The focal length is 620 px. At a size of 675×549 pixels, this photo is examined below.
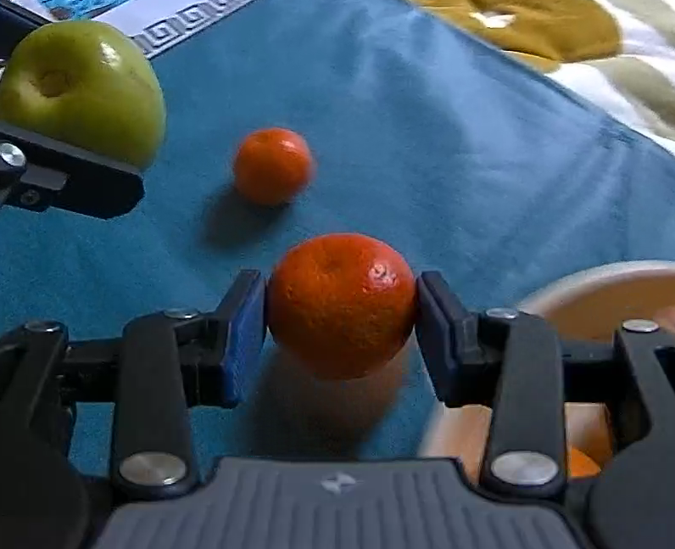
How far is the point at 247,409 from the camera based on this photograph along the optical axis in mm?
246

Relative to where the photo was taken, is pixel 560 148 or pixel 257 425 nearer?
pixel 257 425

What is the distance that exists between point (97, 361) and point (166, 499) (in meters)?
0.040

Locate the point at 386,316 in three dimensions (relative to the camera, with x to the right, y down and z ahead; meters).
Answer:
(0.010, 0.009, 0.126)

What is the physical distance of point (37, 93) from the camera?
0.149 metres

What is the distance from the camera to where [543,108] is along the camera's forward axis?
33.5 centimetres

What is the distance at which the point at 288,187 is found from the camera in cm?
28.2

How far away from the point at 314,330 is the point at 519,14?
0.673 m

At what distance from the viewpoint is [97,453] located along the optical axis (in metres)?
0.226

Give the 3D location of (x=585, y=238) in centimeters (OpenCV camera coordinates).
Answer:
(11.9, -1.4, 29.0)

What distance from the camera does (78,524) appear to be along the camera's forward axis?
5.2 cm

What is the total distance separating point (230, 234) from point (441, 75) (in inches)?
6.17

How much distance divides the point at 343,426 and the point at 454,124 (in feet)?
0.591

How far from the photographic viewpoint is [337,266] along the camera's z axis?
0.129 m

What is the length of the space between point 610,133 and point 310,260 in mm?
261

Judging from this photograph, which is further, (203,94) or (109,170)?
(203,94)

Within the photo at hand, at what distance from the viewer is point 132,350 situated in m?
0.090

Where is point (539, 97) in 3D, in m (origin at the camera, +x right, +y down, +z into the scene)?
(0.117, -0.098, 0.340)

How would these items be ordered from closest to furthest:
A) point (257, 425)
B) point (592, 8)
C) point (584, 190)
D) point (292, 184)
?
1. point (257, 425)
2. point (292, 184)
3. point (584, 190)
4. point (592, 8)

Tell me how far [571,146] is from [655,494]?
296mm

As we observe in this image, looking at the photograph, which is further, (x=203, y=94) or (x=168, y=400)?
(x=203, y=94)

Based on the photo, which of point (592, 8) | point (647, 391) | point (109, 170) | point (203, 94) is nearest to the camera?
point (647, 391)

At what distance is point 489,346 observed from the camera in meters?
0.105
